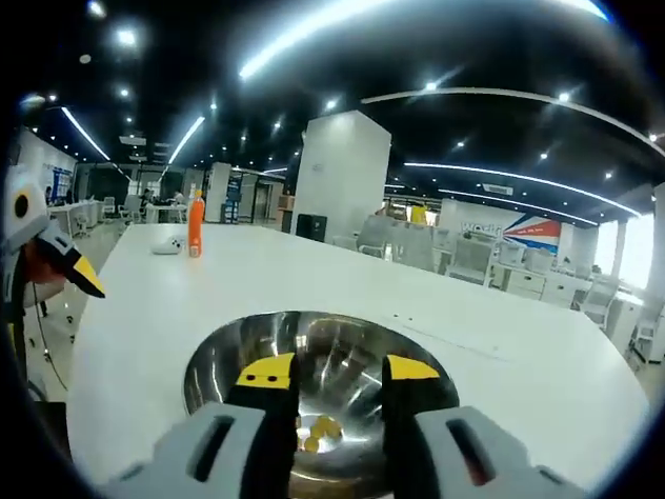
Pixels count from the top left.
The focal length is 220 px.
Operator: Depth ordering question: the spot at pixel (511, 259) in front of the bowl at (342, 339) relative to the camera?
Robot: nope
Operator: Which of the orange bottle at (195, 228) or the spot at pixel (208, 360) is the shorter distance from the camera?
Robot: spot at pixel (208, 360)
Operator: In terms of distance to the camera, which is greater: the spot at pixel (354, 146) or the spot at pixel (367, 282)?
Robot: spot at pixel (354, 146)
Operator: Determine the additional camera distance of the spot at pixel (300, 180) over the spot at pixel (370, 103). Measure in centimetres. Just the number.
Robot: 67
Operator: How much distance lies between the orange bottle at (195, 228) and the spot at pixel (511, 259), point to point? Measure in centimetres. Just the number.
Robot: 245
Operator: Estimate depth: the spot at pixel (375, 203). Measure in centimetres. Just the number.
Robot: 355
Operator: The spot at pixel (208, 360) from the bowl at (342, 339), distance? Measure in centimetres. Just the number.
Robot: 13
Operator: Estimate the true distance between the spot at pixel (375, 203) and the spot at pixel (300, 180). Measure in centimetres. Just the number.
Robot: 129
